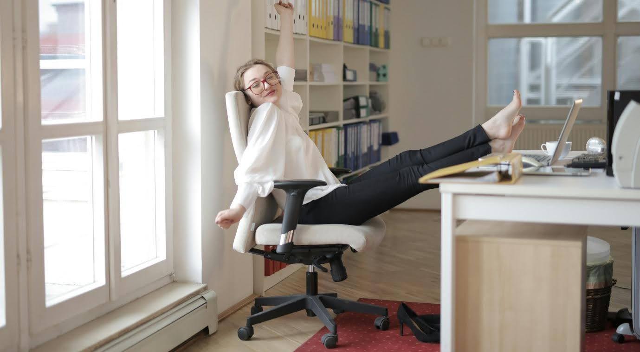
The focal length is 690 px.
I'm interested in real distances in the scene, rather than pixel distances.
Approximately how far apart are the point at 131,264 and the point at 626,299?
2.26 metres

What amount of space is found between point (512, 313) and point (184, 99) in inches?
60.9

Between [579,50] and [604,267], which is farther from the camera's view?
[579,50]

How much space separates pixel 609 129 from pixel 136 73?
1.67m

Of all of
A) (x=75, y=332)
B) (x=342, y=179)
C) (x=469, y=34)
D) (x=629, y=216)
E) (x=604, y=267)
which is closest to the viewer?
(x=629, y=216)

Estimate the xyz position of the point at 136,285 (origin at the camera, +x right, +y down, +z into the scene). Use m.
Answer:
(-0.69, 0.41, 2.59)

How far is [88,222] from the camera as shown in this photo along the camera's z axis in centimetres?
235

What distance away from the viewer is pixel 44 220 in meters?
2.12

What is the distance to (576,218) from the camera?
5.99ft

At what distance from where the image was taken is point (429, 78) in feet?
18.7

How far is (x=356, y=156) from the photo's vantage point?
4.86 meters

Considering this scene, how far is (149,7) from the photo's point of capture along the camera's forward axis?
265 cm

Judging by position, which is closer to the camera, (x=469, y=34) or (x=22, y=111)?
(x=22, y=111)

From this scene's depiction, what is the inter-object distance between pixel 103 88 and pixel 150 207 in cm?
55

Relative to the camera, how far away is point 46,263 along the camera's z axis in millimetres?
2139

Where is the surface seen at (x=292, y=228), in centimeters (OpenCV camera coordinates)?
(-10, 19, 252)

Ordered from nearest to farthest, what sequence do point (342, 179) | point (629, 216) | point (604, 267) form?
point (629, 216)
point (604, 267)
point (342, 179)

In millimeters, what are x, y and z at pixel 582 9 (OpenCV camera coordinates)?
(2107, -1339, 5562)

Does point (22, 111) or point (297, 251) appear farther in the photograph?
point (297, 251)

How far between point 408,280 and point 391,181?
1.20 meters

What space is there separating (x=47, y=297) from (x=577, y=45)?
477 cm

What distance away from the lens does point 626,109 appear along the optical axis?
6.10 feet

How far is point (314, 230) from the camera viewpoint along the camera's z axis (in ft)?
8.43
